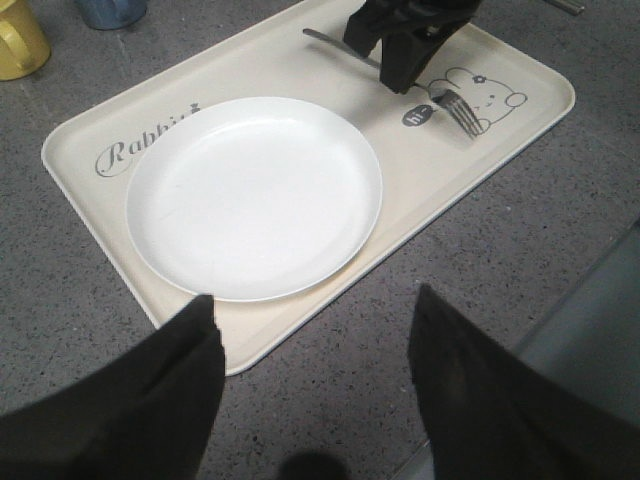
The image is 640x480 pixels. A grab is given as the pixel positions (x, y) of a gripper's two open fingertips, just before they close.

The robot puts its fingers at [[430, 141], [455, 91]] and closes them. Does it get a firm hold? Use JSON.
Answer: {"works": true}

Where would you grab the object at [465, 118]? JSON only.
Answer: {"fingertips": [[453, 142], [481, 110]]}

